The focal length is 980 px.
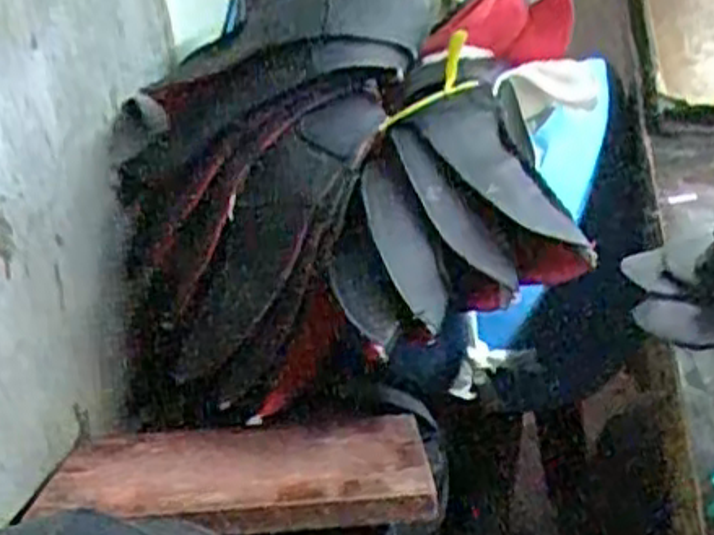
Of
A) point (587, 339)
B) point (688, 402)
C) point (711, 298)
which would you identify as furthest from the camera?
point (587, 339)

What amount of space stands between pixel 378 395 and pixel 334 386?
0.045 metres

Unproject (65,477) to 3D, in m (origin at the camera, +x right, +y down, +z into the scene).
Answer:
(-0.215, 0.155, 0.718)

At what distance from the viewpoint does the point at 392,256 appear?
2.300 ft

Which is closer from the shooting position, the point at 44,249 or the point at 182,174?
the point at 44,249

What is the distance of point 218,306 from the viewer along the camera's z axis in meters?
0.822

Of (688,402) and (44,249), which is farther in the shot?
(44,249)

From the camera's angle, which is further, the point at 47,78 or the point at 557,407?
the point at 557,407

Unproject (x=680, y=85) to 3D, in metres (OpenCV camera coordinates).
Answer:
(0.295, -0.165, 0.910)

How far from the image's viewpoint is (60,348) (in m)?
0.802

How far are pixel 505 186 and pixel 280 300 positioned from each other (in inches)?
7.60

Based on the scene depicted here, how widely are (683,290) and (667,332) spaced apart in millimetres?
51

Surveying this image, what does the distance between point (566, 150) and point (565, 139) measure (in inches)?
0.46

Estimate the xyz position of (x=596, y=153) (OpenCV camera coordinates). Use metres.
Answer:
(0.228, -0.108, 0.948)

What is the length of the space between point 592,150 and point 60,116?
0.482 meters

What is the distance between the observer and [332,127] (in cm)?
78.5

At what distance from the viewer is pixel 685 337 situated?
0.590 meters

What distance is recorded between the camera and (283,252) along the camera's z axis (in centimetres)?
76.3

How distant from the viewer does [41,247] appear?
74.9 centimetres

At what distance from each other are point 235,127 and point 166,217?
0.338ft

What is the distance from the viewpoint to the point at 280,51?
81.5cm

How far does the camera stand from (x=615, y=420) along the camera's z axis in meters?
0.927

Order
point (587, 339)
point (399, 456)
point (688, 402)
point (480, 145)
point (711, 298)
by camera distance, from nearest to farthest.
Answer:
point (688, 402) < point (711, 298) < point (399, 456) < point (480, 145) < point (587, 339)
